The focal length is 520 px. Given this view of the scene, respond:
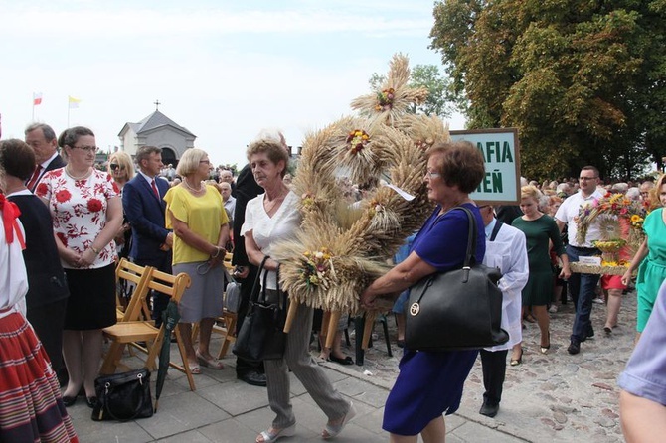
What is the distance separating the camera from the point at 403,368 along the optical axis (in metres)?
2.54

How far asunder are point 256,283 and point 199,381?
171cm

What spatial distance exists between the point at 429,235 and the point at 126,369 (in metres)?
3.40

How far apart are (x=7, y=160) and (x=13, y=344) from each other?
48.6 inches

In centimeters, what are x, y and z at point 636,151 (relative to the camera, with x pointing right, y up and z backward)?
(1595, 368, -2745)

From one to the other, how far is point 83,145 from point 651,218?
4.51m

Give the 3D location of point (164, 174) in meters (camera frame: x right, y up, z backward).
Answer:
(-6.81, 1.91, -21.14)

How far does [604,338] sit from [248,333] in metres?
5.27

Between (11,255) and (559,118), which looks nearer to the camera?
(11,255)

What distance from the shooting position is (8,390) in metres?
2.41

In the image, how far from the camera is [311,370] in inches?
130

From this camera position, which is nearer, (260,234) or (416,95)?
(416,95)

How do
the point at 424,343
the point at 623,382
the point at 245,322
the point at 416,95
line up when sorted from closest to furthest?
1. the point at 623,382
2. the point at 424,343
3. the point at 416,95
4. the point at 245,322

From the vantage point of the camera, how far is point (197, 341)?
5.70 meters

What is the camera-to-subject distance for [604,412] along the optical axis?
4445 millimetres

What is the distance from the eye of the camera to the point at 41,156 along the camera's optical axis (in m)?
4.36

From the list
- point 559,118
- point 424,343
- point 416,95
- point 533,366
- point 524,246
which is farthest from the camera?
point 559,118

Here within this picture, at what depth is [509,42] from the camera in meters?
25.4

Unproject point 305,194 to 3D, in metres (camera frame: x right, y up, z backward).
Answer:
(-0.15, 0.15, -2.89)

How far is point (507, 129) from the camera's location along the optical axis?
3670 millimetres

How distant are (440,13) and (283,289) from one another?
29130 mm

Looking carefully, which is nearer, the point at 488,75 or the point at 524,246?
the point at 524,246

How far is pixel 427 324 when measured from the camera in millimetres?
2242
